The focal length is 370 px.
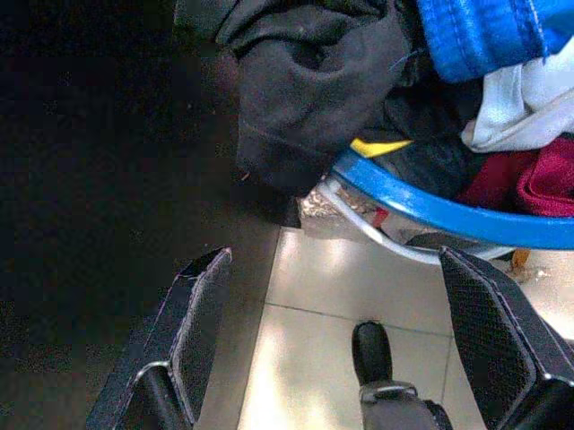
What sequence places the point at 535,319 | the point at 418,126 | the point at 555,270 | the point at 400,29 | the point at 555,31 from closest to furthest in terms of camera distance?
the point at 535,319, the point at 555,31, the point at 400,29, the point at 418,126, the point at 555,270

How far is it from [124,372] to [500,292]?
0.263ft

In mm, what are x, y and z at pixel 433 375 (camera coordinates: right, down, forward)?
(250, 287, 624)

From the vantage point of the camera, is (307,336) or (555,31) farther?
(307,336)

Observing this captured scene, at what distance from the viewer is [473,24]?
132 mm

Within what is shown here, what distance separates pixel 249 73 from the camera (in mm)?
159

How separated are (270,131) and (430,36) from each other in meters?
0.077

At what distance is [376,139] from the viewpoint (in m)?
0.201

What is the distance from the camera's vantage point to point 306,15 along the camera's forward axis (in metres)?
0.154

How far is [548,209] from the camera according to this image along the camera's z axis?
0.175 metres

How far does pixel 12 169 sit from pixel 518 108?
0.752ft

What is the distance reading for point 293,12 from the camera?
0.153 meters

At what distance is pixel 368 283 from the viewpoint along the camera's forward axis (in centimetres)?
65.9

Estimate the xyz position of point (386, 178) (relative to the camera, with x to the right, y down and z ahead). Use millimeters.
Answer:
(46, -17, 175)

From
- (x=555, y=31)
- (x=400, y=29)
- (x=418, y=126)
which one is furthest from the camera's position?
(x=418, y=126)

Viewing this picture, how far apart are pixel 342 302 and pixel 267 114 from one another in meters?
0.554

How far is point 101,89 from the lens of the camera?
6.80 inches

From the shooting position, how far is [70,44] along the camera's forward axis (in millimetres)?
151

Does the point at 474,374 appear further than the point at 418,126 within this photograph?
No

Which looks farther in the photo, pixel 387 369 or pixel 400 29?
pixel 387 369

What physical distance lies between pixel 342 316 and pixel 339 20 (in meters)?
0.579

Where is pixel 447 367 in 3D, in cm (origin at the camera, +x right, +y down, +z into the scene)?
(27.3, 27.2, 62.3)

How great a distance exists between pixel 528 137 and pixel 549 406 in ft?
0.488
